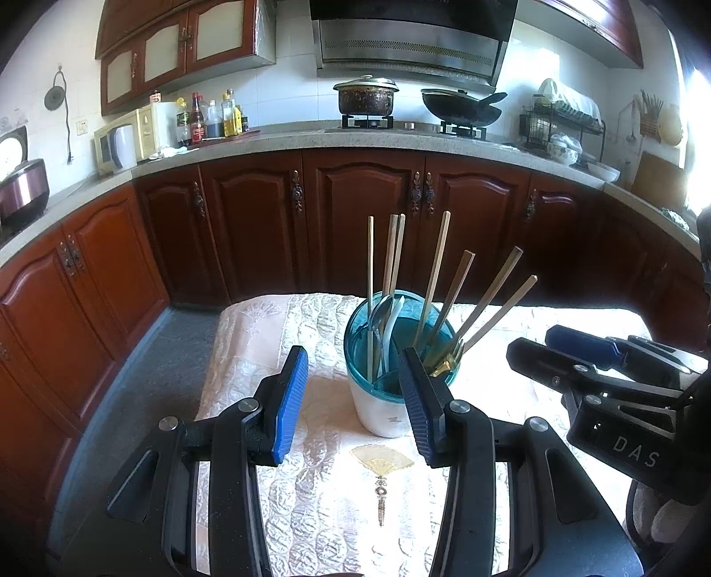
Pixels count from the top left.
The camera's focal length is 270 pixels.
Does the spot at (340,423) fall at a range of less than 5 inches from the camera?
no
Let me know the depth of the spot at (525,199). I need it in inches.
about 31.6 inches
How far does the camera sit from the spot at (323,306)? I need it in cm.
about 42.2 centimeters
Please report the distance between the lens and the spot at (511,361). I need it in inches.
about 5.0 inches
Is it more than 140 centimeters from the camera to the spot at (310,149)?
no
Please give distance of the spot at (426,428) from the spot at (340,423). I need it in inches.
about 10.5 inches
